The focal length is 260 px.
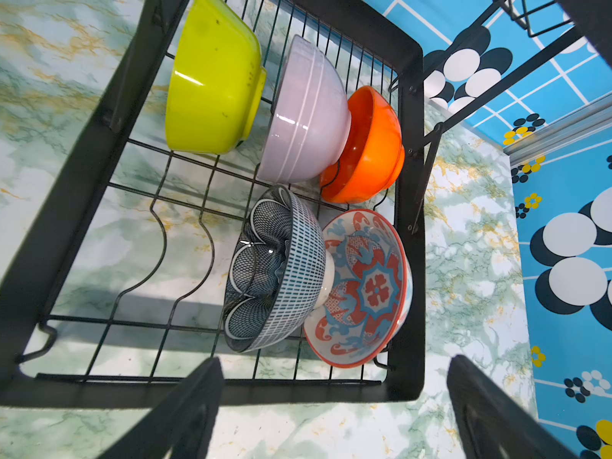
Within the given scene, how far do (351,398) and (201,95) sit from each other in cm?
24.3

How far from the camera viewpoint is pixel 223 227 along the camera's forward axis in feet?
0.86

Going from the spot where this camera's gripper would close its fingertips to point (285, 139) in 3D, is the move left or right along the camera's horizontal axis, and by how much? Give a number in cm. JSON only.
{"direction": "left", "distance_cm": 2.3}

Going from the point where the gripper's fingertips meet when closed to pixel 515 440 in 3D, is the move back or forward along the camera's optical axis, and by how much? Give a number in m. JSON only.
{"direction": "back", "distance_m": 0.039}

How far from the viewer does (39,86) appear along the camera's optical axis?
230 mm

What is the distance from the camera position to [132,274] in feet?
0.73

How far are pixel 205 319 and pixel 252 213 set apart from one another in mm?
97

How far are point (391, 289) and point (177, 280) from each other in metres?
0.19

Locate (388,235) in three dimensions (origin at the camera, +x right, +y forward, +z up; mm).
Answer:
(68, 204, -4)

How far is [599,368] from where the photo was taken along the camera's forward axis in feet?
1.13

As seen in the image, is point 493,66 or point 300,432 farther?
point 493,66

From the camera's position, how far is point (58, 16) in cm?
24.7

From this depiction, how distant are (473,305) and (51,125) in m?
0.51

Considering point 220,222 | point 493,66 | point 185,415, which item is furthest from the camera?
point 493,66

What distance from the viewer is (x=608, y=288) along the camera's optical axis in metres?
0.35

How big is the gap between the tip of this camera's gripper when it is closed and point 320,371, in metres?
0.19

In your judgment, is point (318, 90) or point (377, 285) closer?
point (318, 90)

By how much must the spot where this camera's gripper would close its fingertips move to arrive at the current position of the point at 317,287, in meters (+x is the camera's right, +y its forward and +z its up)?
(0.000, 0.077, 0.013)

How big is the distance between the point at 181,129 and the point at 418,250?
24.1 cm

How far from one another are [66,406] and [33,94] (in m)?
0.23

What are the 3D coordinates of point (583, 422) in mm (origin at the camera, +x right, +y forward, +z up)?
(412, 350, -269)

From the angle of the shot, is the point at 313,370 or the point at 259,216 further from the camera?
the point at 313,370

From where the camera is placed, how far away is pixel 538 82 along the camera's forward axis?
39.8 centimetres

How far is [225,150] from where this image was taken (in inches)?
8.48

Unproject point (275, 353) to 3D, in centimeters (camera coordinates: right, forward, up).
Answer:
(-2.7, 25.4, -11.2)

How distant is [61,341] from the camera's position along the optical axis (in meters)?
0.20

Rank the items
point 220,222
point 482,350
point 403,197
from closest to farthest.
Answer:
point 220,222 < point 403,197 < point 482,350
